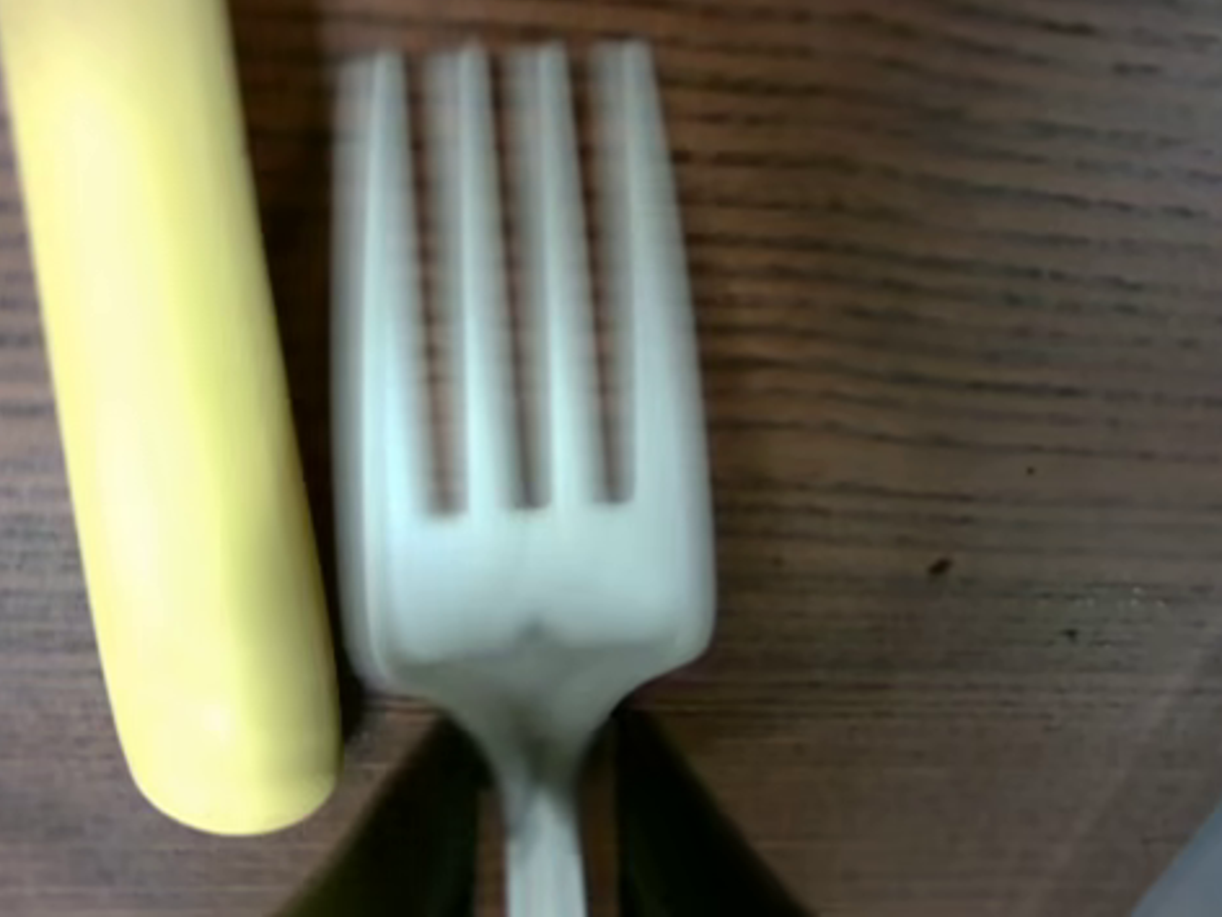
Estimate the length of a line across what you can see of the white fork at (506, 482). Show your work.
True size ≈ 3.2 cm
Edges: (340, 488), (705, 475)
Apparent size = √((705 - 340)² + (488 - 475)²) = 365 px
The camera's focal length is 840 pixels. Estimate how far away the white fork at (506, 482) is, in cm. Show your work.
Depth = focal length × true size / apparent size = 840 × 3.2 / 365 = 7.4 cm
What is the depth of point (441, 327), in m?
0.068
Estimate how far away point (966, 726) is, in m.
0.097
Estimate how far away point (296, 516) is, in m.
0.072
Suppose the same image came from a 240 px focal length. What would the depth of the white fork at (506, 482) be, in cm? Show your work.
Depth = focal length × true size / apparent size = 240 × 3.2 / 365 = 2.1 cm
